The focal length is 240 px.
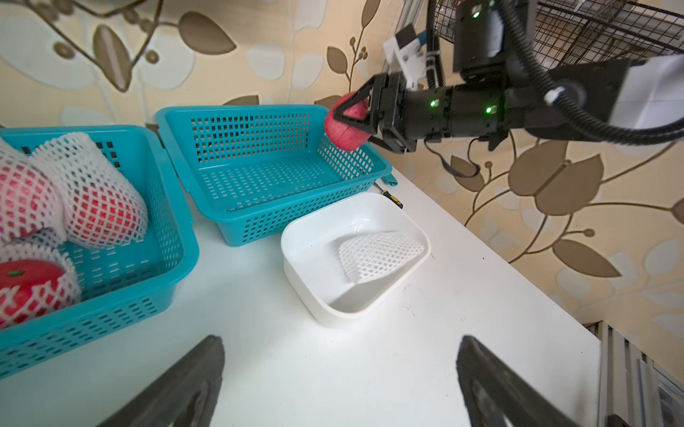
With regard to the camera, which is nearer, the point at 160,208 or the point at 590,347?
the point at 160,208

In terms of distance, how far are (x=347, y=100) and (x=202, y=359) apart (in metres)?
0.309

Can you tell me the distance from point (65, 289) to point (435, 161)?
0.720 metres

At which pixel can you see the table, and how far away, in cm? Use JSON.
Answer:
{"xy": [258, 295], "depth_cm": 33.3}

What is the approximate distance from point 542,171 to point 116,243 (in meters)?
0.768

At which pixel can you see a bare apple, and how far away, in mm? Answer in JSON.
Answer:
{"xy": [345, 131], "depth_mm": 336}

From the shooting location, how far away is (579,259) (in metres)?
0.509

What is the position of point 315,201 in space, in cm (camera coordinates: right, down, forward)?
(-4.1, -1.5, 38.1)

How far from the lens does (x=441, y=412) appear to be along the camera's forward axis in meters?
0.300

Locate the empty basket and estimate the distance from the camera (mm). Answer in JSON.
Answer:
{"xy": [258, 215], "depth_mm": 299}

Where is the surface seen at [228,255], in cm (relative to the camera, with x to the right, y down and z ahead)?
(-16.8, 6.1, 35.9)

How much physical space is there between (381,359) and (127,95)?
0.510 meters

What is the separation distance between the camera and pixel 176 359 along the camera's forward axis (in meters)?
0.260

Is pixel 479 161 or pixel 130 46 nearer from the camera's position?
pixel 130 46

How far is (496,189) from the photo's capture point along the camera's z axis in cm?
58.9

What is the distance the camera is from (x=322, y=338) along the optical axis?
0.319 metres

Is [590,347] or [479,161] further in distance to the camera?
[479,161]

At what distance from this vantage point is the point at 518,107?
0.794 ft

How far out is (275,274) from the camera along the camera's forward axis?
361mm

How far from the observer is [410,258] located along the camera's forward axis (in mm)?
394
